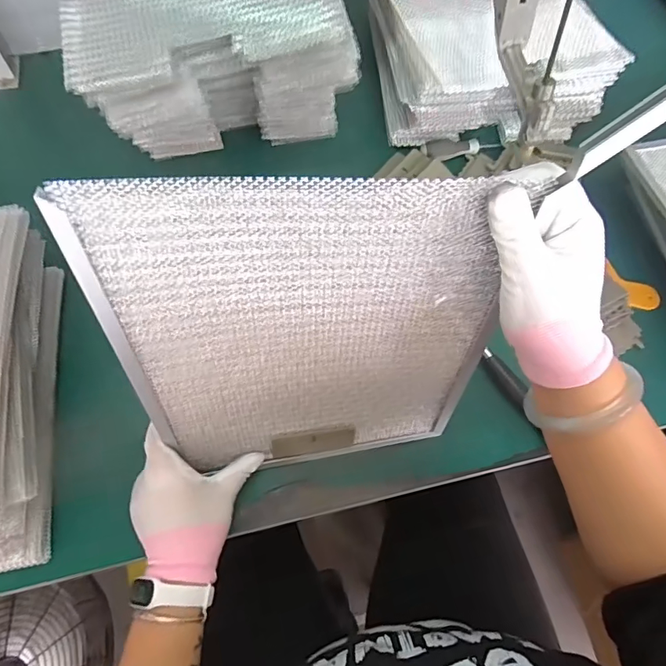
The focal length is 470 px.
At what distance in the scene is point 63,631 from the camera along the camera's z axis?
2.895ft

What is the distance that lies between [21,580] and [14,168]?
665 mm

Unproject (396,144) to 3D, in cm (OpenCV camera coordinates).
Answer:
(9.5, -28.0, 70.2)

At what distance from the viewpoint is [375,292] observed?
327 millimetres

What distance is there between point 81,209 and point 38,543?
358 mm

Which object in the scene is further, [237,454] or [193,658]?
[237,454]

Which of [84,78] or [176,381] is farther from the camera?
[84,78]

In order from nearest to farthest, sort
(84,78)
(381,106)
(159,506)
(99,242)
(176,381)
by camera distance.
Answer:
1. (99,242)
2. (176,381)
3. (159,506)
4. (84,78)
5. (381,106)

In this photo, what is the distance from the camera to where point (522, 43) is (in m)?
0.289

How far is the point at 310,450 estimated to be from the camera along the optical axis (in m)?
0.495

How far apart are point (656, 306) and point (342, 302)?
48.7 cm

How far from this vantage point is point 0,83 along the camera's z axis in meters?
0.736

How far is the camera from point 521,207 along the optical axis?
260 millimetres

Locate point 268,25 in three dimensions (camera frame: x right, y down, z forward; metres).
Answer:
(-0.065, -0.308, 0.472)

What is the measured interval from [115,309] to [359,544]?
3.477 ft

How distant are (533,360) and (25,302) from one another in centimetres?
49.6

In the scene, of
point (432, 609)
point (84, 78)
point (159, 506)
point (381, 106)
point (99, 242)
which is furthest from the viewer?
point (381, 106)

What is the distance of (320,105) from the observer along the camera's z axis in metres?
0.651

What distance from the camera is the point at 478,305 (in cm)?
34.6

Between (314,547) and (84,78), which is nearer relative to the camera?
(84,78)

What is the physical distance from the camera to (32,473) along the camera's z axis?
432mm

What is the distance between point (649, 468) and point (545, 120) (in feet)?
0.773

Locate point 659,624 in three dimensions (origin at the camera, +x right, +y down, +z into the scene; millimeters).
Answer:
(209, 186, 302)
